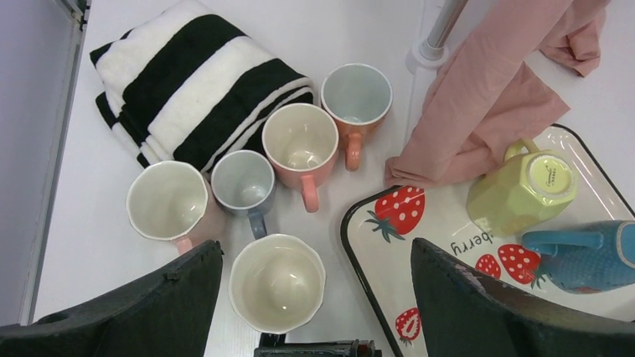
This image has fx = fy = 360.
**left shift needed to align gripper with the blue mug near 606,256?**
no

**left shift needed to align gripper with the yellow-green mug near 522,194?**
no

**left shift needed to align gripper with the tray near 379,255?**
no

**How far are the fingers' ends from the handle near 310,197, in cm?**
~23.6 cm

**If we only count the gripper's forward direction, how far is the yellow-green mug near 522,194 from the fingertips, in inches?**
~6.2 in

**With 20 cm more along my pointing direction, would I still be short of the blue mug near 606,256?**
no

